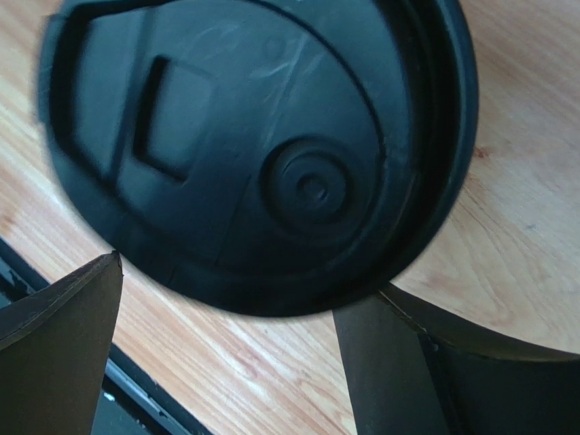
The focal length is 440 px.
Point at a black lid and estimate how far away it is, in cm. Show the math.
Pixel: (255, 138)
Edge pixels: (47, 145), (473, 145)
Apparent span = 473 - 47 = 426 px
Physical span ≈ 8.2 cm
Depth = focal length * physical span / apparent span = 440 * 8.2 / 426 = 8.5 cm
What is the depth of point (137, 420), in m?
0.282
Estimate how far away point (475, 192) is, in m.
0.159
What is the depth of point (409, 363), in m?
0.085
